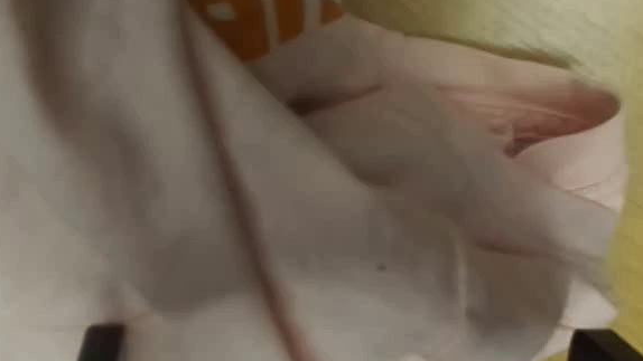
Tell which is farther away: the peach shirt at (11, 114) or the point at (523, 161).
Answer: the point at (523, 161)
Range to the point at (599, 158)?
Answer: 0.246 m
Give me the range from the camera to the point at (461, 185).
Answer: 0.227 m
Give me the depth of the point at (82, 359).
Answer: 0.137 m
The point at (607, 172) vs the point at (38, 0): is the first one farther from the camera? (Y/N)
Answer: Y
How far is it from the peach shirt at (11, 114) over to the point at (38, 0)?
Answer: 0.022 m
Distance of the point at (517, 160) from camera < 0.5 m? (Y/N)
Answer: Y
